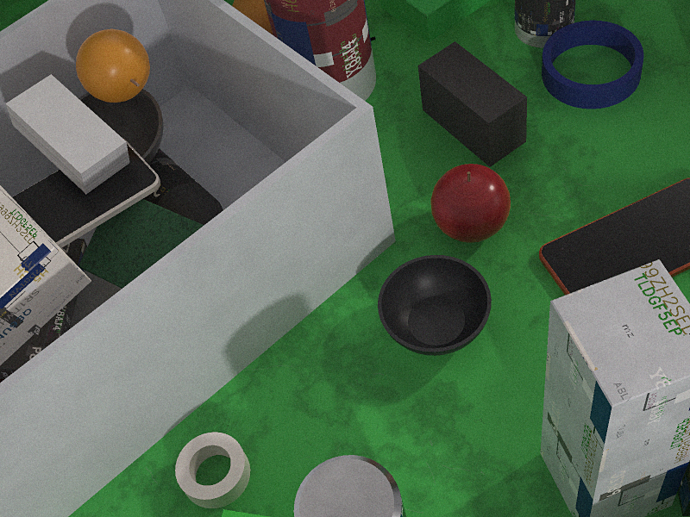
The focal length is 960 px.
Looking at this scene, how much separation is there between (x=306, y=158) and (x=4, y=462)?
28.9 centimetres

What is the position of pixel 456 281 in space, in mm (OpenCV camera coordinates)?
(91, 19, 785)

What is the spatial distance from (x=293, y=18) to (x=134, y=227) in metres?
0.23

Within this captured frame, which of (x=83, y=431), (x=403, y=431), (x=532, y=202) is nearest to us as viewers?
(x=83, y=431)

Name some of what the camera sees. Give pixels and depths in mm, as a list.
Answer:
- block (68,133): 762 mm

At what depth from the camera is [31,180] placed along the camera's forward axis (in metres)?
0.91

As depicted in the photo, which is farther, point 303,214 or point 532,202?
point 532,202

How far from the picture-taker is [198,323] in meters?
0.70

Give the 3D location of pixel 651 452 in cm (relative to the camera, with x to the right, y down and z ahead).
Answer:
(18.1, 11.5, 57.0)

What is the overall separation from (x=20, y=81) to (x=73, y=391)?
319 millimetres

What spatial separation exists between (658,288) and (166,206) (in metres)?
0.43

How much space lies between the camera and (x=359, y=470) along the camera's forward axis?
59.2 cm

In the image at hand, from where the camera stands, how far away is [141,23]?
0.89 m

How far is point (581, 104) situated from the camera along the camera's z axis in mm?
884

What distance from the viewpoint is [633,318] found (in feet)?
1.70

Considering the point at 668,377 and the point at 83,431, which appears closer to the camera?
the point at 668,377

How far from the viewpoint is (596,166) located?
2.784ft

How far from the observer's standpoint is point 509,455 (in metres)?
0.71
